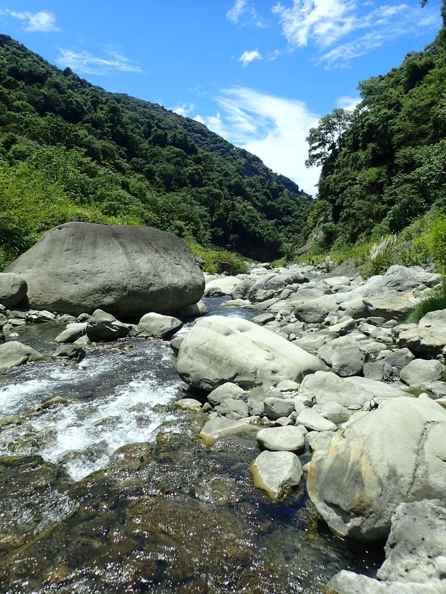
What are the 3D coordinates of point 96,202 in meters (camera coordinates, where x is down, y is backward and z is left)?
(-6.74, -25.78, 9.02)

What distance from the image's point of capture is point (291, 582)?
2.41 m

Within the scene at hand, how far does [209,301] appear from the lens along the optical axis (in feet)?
53.4

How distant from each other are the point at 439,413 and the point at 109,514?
9.51ft

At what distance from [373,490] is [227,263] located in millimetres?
27679

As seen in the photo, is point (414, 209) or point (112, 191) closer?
point (414, 209)

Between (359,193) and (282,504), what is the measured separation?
2943 centimetres

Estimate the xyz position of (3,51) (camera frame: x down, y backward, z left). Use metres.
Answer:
(-44.43, -65.19, 39.71)

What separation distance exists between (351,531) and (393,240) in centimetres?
1487

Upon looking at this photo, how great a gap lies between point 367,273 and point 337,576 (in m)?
14.9

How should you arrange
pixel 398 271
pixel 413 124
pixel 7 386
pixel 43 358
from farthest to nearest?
pixel 413 124, pixel 398 271, pixel 43 358, pixel 7 386

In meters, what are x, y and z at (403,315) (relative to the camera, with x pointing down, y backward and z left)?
(0.44, -8.38, -4.20)

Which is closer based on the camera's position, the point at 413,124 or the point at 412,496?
the point at 412,496

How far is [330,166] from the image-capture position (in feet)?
148

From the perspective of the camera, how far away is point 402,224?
20.2 m

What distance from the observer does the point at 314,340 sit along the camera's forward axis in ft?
25.4

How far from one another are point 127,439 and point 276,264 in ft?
148

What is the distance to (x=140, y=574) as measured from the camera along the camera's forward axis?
2.49 meters

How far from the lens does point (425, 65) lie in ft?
99.7

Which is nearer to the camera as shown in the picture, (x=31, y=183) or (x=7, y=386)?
(x=7, y=386)

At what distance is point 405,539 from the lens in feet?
7.37

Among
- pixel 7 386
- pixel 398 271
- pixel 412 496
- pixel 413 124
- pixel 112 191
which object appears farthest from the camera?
pixel 112 191

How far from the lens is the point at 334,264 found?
2444cm
